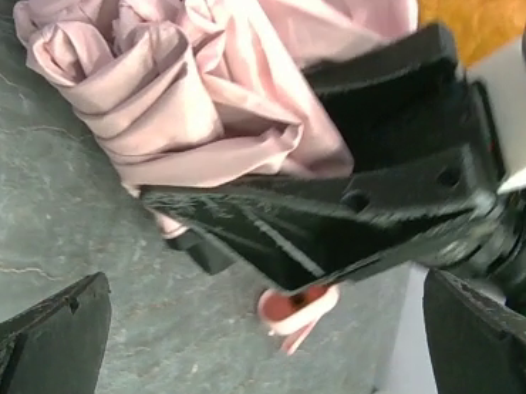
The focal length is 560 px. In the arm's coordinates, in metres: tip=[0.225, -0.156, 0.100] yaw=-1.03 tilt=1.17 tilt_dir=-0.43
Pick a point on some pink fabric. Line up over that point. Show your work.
Pink fabric: pixel (174, 16)
Spot straight below the gripper: (17, 236)
Error right in the image ≈ 0.028 m
Error up in the image ≈ 0.070 m
Image right, in the arm's axes = (cos(yaw), sin(yaw)) = (cos(-1.03), sin(-1.03)) = (0.515, -0.857)
Image up, in the arm's axes = (-sin(yaw), cos(yaw)) = (0.857, 0.515)
Move = error right × image right + error up × image up = 0.028 × (0.515, -0.857) + 0.070 × (0.857, 0.515) = (0.074, 0.012) m
Goal = tip + move = (0.225, -0.156) + (0.074, 0.012) = (0.299, -0.144) m
Length of the move = √(0.074² + 0.012²) = 0.075 m
Lined up already (within 0.02 m)? 0.075 ≥ 0.02, so no
